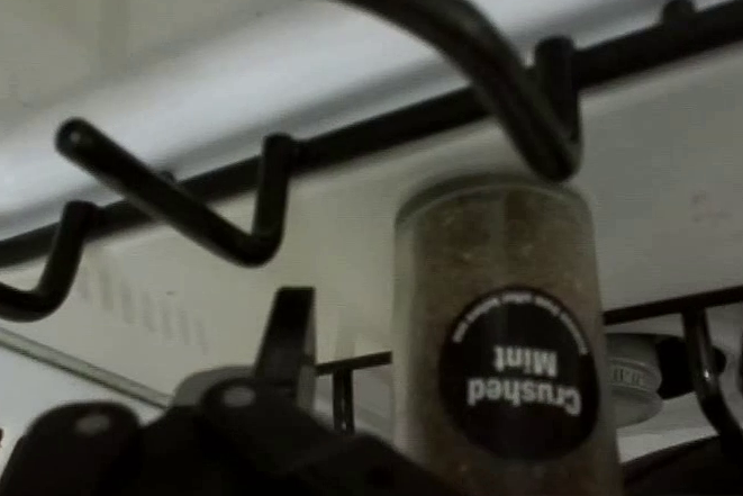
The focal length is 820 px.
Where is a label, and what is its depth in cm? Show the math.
Location: (516, 355)
Endpoints: (519, 287), (519, 458)
Apparent size = 458 - 287 = 171 px
True size ≈ 3.0 cm
Depth = focal length × true size / apparent size = 820 × 3.0 / 171 = 14.4 cm
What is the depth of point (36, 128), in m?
0.20
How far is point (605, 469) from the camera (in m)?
0.14
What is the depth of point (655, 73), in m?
0.14
